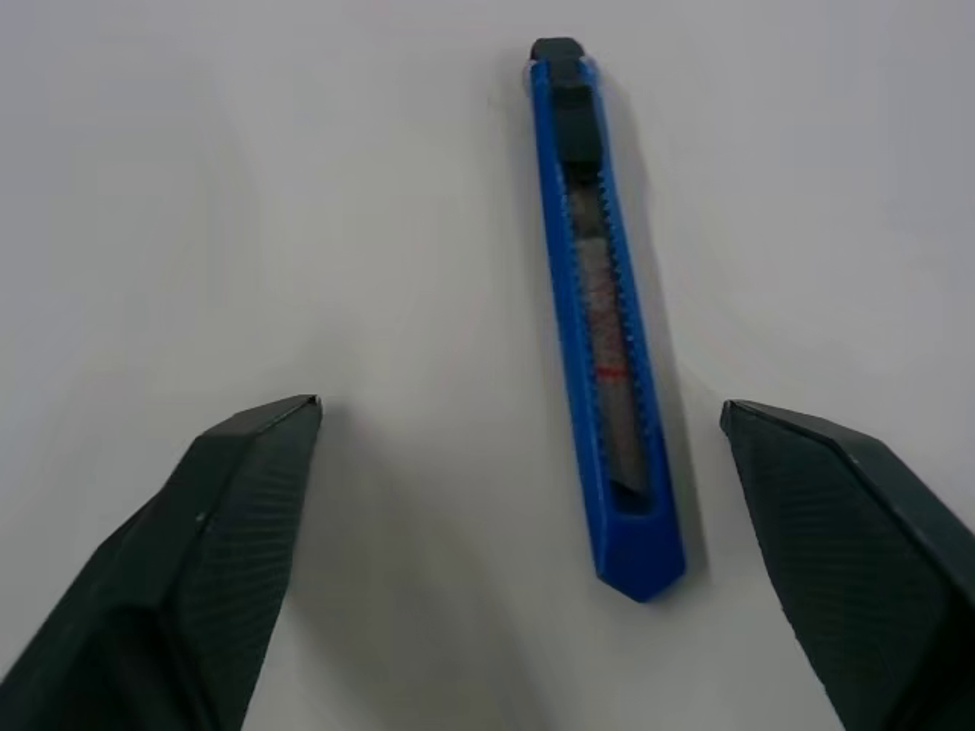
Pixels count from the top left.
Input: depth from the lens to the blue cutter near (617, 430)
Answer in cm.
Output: 10 cm
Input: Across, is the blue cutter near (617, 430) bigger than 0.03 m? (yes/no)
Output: No
